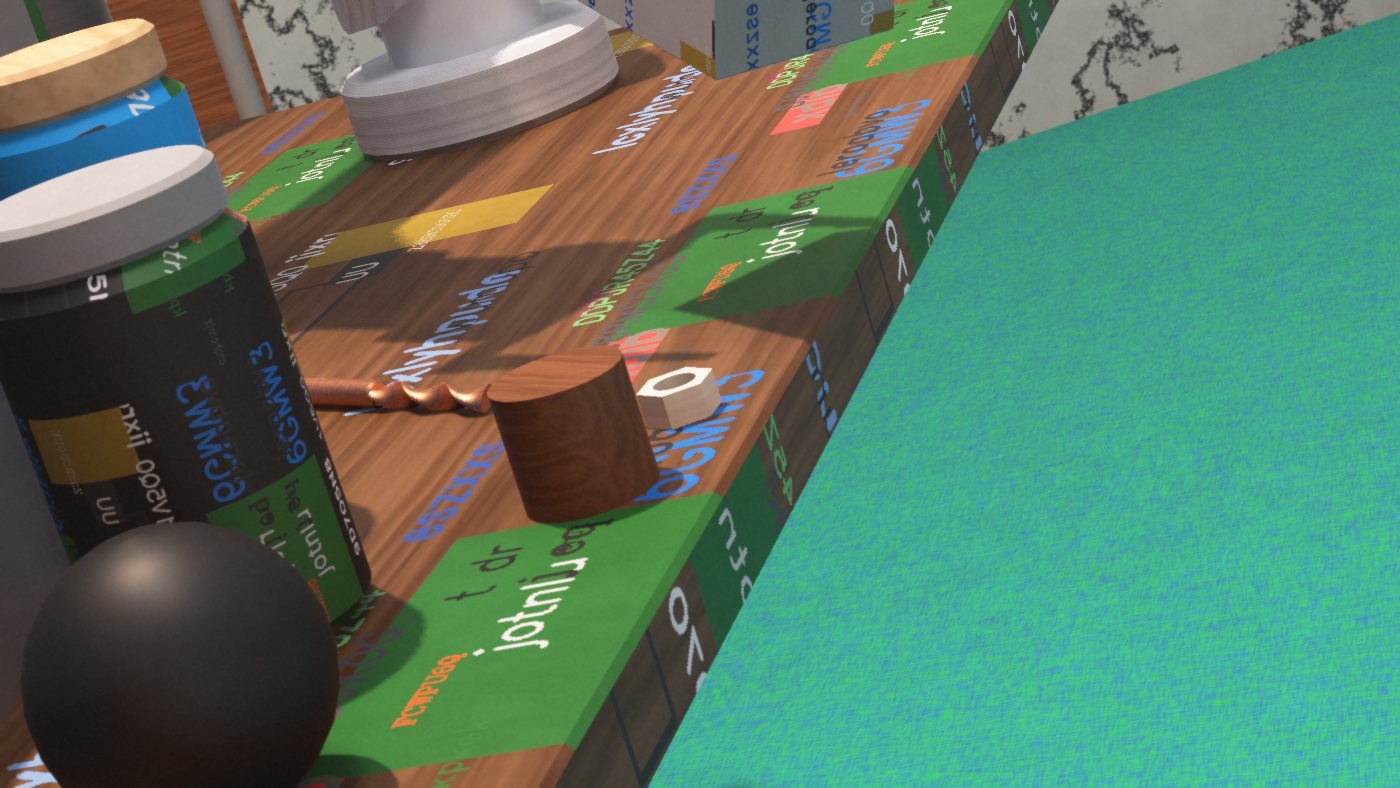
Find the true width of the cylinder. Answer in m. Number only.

0.036

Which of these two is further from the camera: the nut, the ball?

nut

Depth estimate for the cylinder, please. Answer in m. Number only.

0.731

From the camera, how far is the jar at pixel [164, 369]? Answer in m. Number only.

0.670

